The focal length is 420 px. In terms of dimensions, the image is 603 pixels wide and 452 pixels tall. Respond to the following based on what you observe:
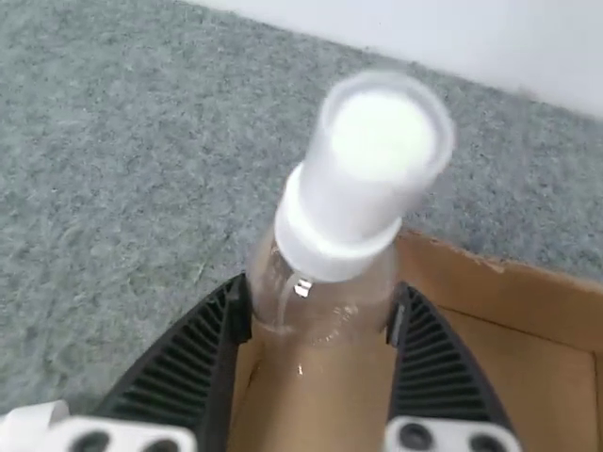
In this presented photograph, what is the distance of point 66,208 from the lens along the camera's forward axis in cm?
21.4

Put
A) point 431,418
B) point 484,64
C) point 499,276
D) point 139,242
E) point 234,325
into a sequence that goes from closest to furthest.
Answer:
point 431,418, point 234,325, point 499,276, point 139,242, point 484,64

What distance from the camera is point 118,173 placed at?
225 millimetres

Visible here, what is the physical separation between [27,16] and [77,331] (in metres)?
0.225

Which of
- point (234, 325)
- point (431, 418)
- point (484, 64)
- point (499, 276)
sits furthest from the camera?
point (484, 64)

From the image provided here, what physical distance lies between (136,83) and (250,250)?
0.132m

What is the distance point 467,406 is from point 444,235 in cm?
13.8

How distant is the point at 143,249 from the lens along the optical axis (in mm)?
206

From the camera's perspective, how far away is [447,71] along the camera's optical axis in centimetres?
26.4

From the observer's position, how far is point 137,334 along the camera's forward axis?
18.7 centimetres

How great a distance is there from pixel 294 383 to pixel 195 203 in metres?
0.101

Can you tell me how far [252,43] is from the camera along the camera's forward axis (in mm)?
276

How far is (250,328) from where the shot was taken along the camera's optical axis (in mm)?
126

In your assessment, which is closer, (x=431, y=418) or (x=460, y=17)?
(x=431, y=418)

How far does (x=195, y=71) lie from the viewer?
0.857ft

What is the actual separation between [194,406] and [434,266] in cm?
11.9

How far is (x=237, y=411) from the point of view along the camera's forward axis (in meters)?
0.177

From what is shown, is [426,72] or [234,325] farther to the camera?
[426,72]

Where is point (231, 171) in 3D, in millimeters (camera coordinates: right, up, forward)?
(-43, 30, 228)

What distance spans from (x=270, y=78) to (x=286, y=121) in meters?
0.035

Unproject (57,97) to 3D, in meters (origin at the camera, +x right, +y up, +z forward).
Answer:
(-0.147, 0.075, 0.248)

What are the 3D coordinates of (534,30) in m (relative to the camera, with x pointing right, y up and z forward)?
(0.120, 0.105, 0.227)
